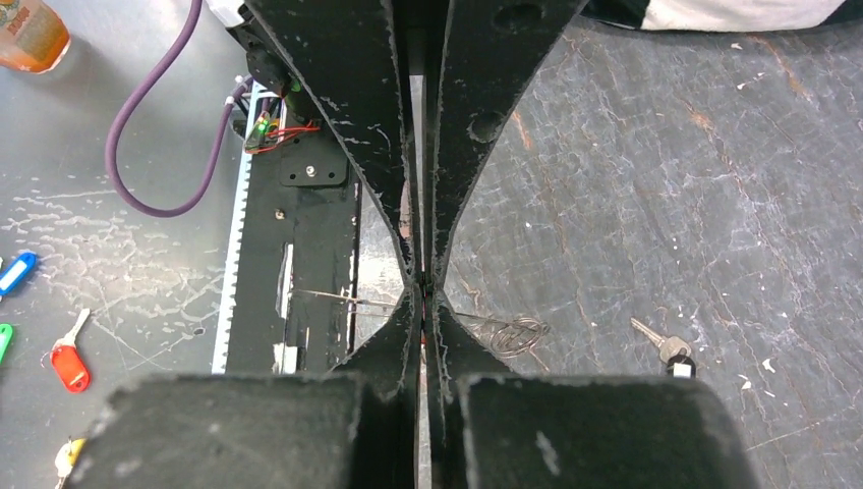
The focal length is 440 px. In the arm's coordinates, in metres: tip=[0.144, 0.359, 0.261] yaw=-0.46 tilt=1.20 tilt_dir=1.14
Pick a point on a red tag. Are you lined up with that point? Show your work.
Red tag: pixel (70, 369)
Where the gripper would land if lowered vertically: (449, 351)
Offset right in the image ≈ -0.356 m
Offset up in the image ≈ -0.014 m
Image right, in the arm's axes = (cos(yaw), sin(yaw)) = (cos(-0.46), sin(-0.46)) = (0.896, -0.444)
Image up, in the arm's axes = (-sin(yaw), cos(yaw)) = (0.444, 0.896)
Move = offset right * image right + offset up * image up = -0.356 * (0.896, -0.444) + (-0.014) * (0.444, 0.896) = (-0.325, 0.146) m
Goal = tip + move = (0.144, 0.359) + (-0.325, 0.146) = (-0.181, 0.505) m
Distance to move = sqrt((-0.325)^2 + 0.146^2) = 0.356 m
Lined up (within 0.02 m)? 0.356 >= 0.02, so no
